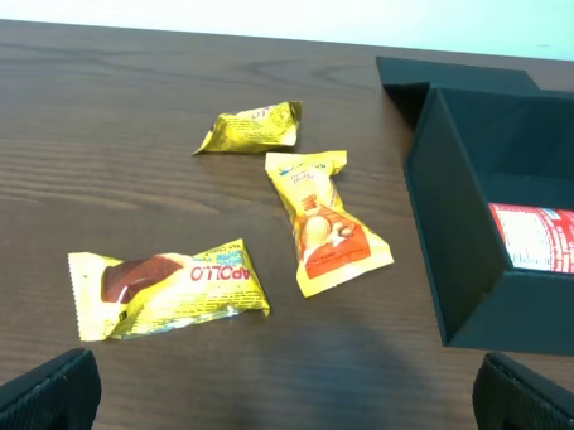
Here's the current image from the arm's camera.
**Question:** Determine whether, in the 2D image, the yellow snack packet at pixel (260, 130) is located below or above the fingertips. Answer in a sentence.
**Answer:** In the 2D image, the yellow snack packet at pixel (260, 130) is above the fingertips.

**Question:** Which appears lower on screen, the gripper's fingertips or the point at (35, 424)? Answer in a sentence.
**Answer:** The point at (35, 424) is lower in the image.

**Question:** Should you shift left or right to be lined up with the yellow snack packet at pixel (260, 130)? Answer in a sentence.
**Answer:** For alignment with the yellow snack packet at pixel (260, 130), the direction of travel is left.

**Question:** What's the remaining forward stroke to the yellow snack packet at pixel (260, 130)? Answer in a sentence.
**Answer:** For the fingertips to be even with the yellow snack packet at pixel (260, 130), the arm must advance 0.289 m.

